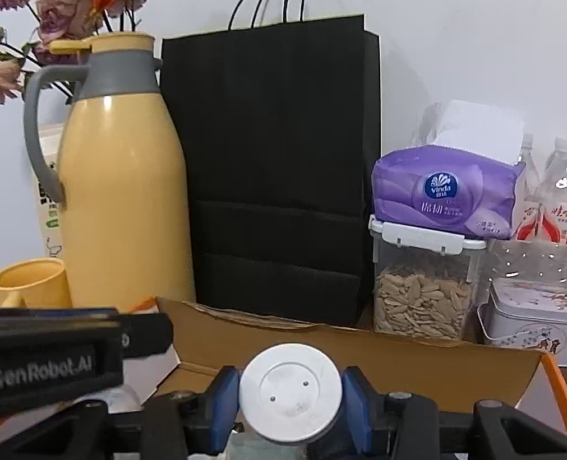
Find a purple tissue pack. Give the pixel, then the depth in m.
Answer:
(447, 199), 0.350 m

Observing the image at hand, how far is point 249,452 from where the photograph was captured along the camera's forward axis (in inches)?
7.79

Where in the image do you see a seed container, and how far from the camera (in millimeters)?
[422,300], 387 millimeters

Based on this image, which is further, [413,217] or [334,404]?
[413,217]

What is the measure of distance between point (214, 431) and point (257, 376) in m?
0.048

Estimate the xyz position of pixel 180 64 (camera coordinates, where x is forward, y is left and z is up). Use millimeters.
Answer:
(462, 122, 201)

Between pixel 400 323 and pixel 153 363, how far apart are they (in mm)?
244

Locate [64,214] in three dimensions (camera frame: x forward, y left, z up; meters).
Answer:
(0.362, 0.210, 0.019)

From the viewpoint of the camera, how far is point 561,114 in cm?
40.7

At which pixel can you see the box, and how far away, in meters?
(346, 350), 0.305 meters

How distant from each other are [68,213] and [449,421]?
0.372 m

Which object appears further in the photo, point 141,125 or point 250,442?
point 141,125

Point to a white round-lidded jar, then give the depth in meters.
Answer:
[290, 395], 0.130 meters

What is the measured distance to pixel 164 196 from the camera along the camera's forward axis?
383 millimetres

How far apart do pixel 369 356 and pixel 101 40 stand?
14.41 inches

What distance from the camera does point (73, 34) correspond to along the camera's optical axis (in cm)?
39.4

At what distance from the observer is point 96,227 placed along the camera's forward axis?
358 millimetres

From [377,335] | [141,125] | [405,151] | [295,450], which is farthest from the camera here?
[405,151]

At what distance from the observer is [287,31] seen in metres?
0.401

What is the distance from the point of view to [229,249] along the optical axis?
485 mm

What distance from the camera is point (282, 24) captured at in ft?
1.319
